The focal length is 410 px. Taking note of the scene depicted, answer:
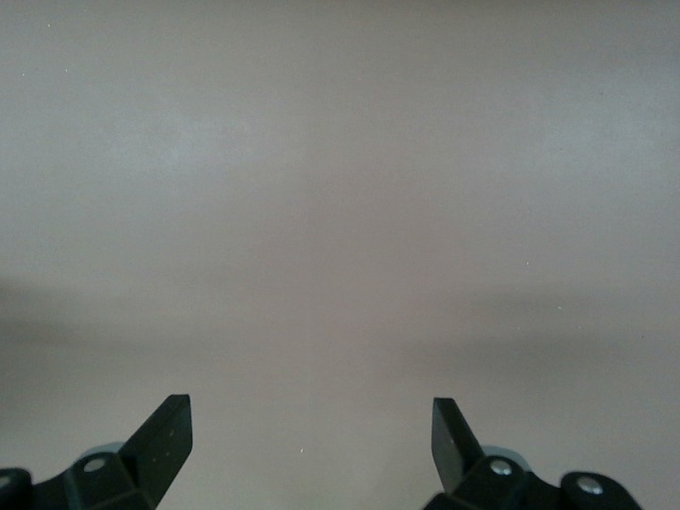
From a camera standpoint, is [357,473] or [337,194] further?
[357,473]

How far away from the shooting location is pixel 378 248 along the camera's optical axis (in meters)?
0.568

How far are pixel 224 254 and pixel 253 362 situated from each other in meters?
0.162

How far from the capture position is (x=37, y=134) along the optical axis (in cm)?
55.7

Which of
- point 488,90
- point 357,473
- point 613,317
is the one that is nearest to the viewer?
point 488,90

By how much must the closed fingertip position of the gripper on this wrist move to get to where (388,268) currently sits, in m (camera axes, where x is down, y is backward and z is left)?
(-0.044, -0.407, -0.074)

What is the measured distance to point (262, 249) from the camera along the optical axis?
0.571 meters

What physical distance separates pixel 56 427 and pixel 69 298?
0.665 ft

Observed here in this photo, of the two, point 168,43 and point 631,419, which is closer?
point 168,43

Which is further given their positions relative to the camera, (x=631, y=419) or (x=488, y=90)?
(x=631, y=419)

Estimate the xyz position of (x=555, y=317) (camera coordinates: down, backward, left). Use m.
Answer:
(0.085, -0.574, -0.298)

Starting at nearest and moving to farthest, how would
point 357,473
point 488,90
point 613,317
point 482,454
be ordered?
point 482,454, point 488,90, point 613,317, point 357,473

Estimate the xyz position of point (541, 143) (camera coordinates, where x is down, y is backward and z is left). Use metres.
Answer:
(-0.150, -0.544, -0.265)

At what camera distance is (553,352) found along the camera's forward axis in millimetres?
580

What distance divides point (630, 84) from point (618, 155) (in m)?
0.091

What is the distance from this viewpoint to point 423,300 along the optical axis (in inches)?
22.66

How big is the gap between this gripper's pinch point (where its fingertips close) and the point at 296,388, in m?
0.456

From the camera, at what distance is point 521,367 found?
23.00 inches

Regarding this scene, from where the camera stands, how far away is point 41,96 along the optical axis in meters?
0.550

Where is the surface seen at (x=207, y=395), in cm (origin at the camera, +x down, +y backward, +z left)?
(20.4, -60.1, 19.8)

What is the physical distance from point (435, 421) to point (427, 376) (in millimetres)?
468

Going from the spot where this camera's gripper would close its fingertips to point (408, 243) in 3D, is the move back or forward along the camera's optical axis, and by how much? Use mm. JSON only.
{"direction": "forward", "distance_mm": 402}

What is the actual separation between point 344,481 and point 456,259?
371 millimetres

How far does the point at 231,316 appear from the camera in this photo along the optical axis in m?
0.585

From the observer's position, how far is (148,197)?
1.854 feet

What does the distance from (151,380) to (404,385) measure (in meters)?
0.370

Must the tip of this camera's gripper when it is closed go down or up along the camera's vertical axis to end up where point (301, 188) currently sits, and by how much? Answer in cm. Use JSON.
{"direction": "up", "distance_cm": 15.2}
